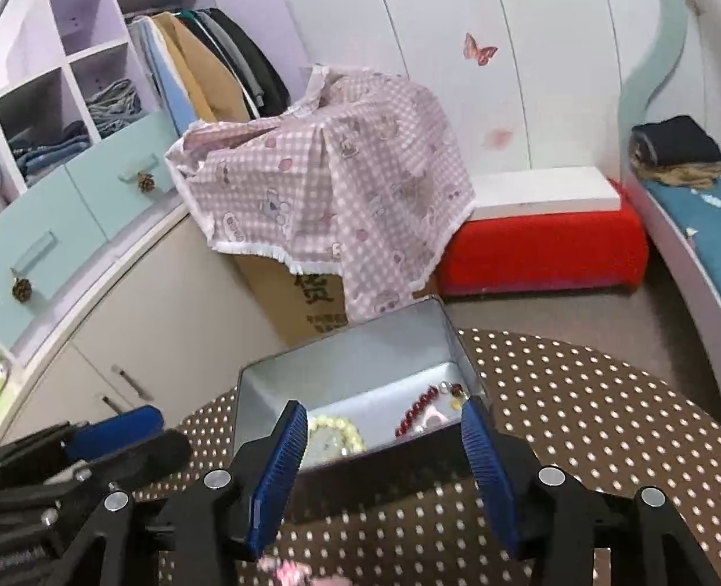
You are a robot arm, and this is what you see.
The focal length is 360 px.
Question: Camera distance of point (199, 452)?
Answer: 0.276 metres

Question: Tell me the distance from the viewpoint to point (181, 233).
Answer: 0.839 metres

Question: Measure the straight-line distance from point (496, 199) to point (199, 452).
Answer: 1.131 metres

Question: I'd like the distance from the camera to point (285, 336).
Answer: 1.148 metres

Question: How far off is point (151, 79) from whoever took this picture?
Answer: 0.806 metres

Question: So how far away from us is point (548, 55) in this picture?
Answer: 0.938 metres

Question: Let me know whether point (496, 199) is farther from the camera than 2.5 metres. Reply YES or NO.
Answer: NO

